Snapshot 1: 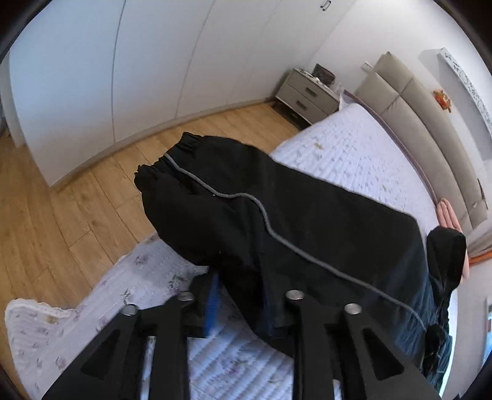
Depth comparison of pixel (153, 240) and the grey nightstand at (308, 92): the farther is the grey nightstand at (308, 92).
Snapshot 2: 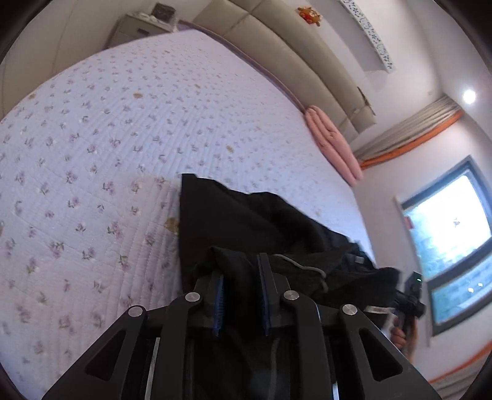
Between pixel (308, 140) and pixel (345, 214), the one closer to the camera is pixel (345, 214).
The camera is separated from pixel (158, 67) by 32 cm.
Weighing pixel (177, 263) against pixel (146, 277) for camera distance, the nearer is pixel (146, 277).
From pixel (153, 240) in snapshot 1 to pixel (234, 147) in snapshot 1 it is 10 cm.
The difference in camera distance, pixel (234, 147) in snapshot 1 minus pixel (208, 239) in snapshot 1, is 5 cm.
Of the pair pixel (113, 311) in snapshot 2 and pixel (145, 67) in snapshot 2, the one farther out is pixel (145, 67) in snapshot 2.
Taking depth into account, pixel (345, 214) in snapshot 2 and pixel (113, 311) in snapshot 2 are 95 cm apart.
